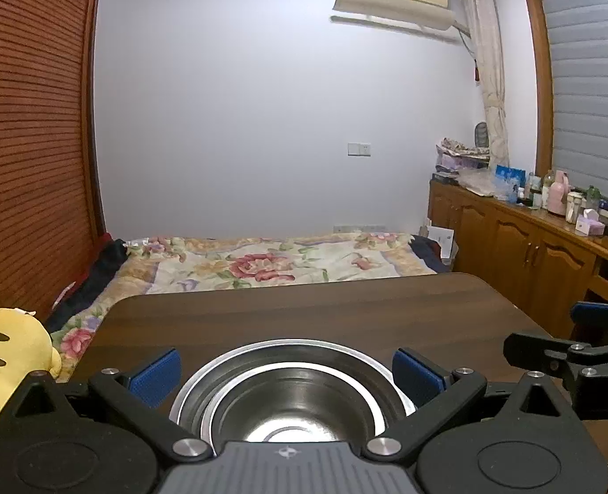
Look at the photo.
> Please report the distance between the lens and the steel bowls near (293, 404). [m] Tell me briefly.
The camera is 0.26 metres from the steel bowls near (293, 404).
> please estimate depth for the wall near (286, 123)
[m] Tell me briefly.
Looks like 2.15 metres.
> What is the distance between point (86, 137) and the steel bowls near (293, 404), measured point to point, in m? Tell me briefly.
Somewhere around 1.36 metres.
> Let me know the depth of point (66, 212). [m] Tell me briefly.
Somewhere near 0.99 metres.
